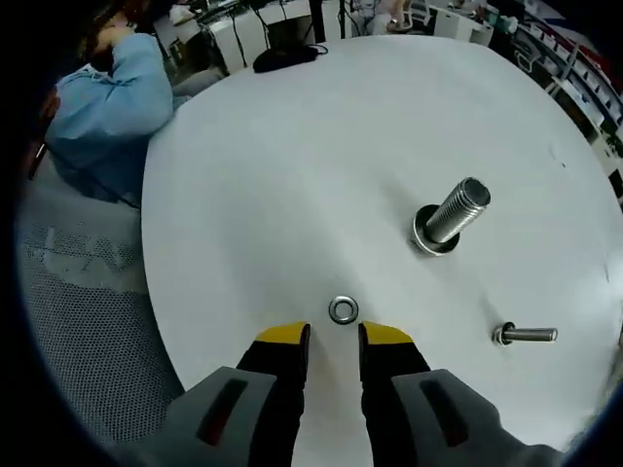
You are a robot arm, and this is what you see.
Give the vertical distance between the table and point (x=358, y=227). 0.0 centimeters
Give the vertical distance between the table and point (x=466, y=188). 6.5 centimeters
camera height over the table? 13.8 centimeters
